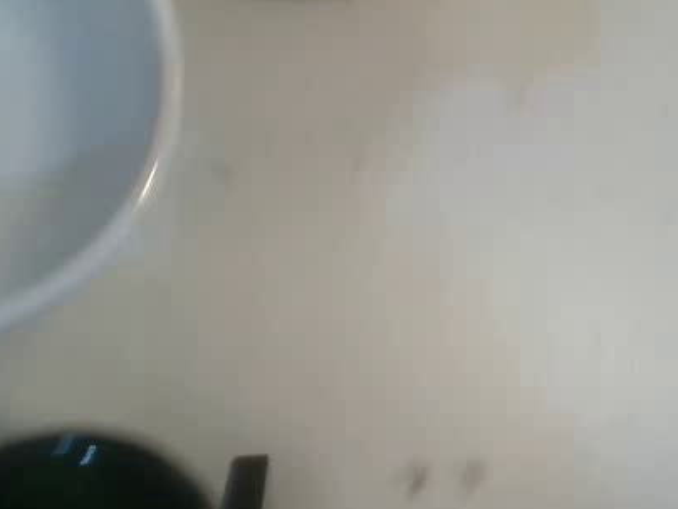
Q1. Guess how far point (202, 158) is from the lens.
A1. Looks like 366mm.

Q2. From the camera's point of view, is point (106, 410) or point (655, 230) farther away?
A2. Probably point (655, 230).

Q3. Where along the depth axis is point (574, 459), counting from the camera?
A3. 373mm from the camera.

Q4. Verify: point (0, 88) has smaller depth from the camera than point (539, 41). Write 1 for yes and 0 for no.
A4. 1

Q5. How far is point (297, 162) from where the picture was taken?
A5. Depth: 373mm.

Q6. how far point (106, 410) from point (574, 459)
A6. Around 170mm, point to point.

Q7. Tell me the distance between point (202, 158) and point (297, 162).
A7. It's about 35mm.

